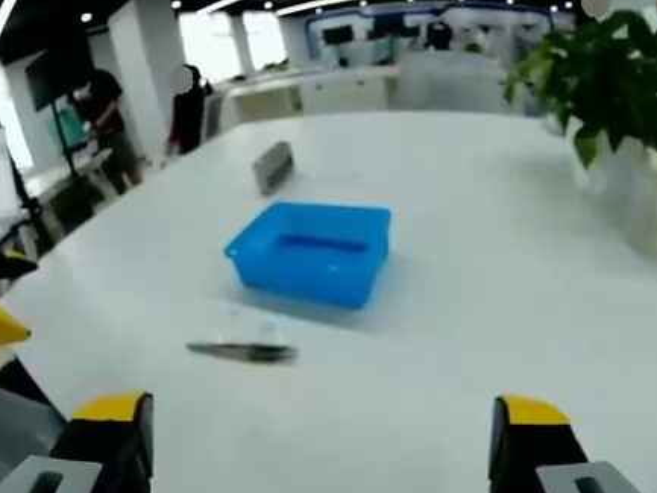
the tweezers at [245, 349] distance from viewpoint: 0.303 m
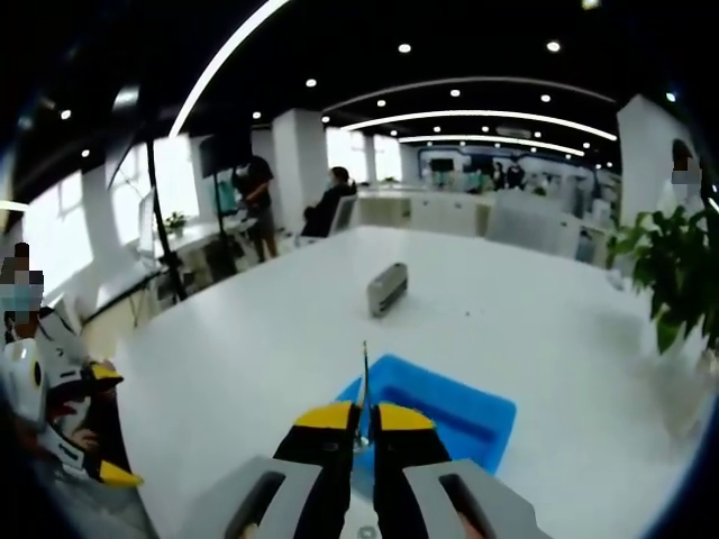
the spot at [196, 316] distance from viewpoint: 0.486 m
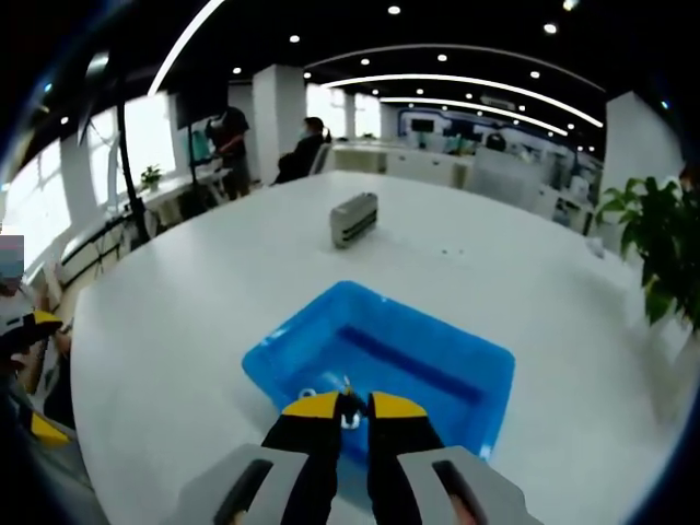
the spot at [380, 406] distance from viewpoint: 0.086 m
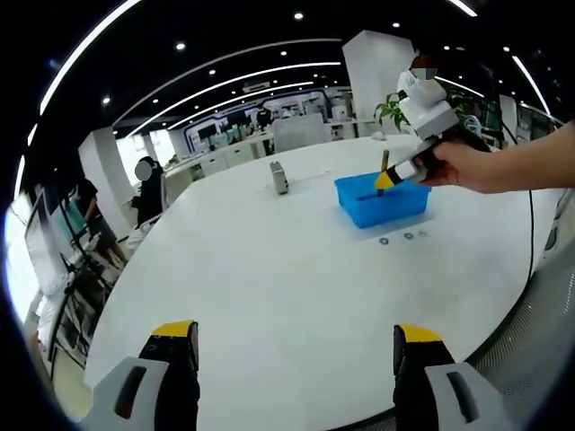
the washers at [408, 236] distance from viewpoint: 0.275 m
